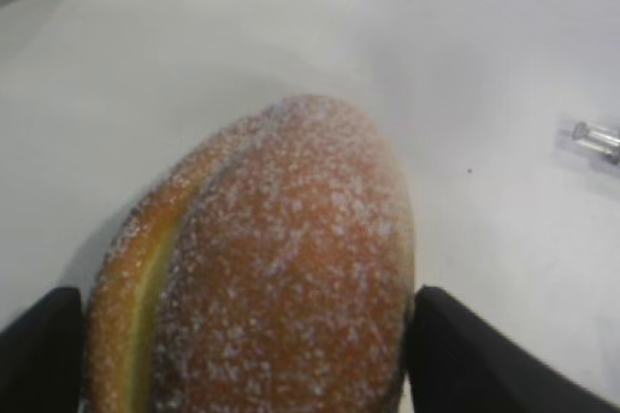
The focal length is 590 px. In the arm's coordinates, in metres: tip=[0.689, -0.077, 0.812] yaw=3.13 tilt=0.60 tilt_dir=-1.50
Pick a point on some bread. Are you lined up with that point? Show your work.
Bread: pixel (252, 299)
Going straight down, the gripper lands at: (247, 330)
Offset right in the image ≈ 0.002 m
Offset up in the image ≈ 0.005 m
Image right, in the arm's axes = (cos(yaw), sin(yaw)) = (cos(3.13), sin(3.13)) = (-1.000, 0.012)
Image up, in the arm's axes = (-sin(yaw), cos(yaw)) = (-0.012, -1.000)
Move = offset right × image right + offset up × image up = 0.002 × (-1.000, 0.012) + 0.005 × (-0.012, -1.000) = (-0.002, -0.005) m
Goal = tip + move = (0.689, -0.077) + (-0.002, -0.005) = (0.687, -0.082) m
Distance to move = √((-0.002)² + (-0.005)²) = 0.005 m
Lined up (within 0.02 m)? 0.005 < 0.02, so yes
